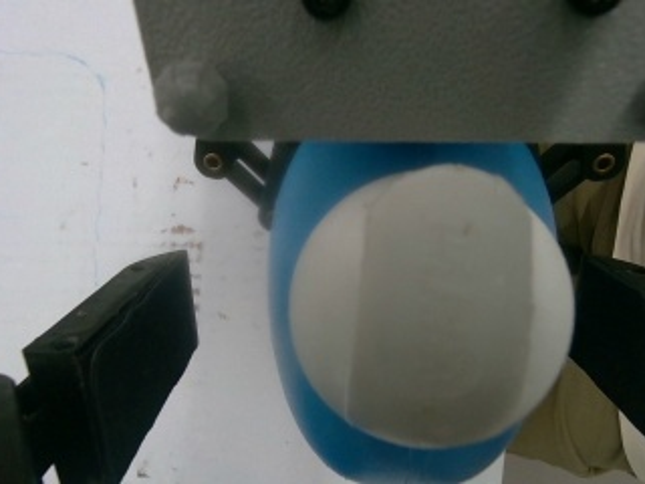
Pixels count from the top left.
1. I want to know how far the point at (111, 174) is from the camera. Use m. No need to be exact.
approx. 0.31 meters
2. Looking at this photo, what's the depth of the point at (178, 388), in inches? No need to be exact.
approx. 12 inches
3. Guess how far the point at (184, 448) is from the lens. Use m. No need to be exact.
approx. 0.32 meters
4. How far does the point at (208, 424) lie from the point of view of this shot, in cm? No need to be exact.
approx. 32 centimeters
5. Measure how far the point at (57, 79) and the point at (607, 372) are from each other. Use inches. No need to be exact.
approx. 14 inches
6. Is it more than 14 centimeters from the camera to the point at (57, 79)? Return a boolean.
true
